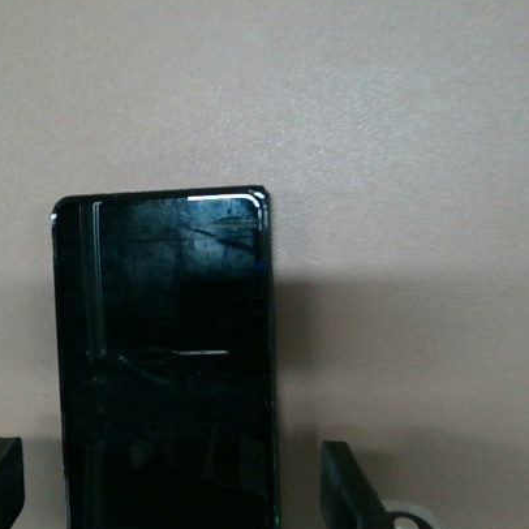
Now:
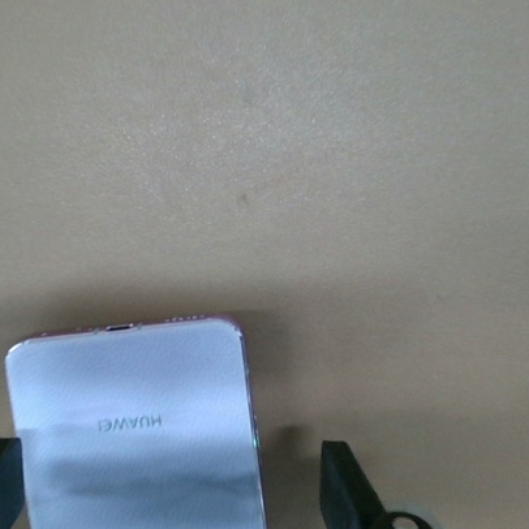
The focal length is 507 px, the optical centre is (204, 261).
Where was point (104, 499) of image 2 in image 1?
out of view
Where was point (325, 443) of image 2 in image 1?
on the gripper
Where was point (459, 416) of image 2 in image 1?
[50, 509]
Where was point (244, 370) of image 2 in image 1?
out of view
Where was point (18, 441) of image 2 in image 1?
on the gripper
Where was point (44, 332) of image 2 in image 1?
out of view
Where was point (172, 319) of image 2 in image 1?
out of view
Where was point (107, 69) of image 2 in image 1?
out of view
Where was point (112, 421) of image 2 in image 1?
out of view
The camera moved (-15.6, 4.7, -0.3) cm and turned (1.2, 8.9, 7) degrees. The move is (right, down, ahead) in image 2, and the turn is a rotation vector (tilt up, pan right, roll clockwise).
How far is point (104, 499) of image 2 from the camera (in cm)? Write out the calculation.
Match in image 1: out of view, so can't triangulate
Depth by eye ≈ 15.5 cm
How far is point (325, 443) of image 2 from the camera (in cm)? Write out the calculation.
Match in image 1: it moves with the camera, so can't triangulate
Depth by eye ≈ 14.6 cm
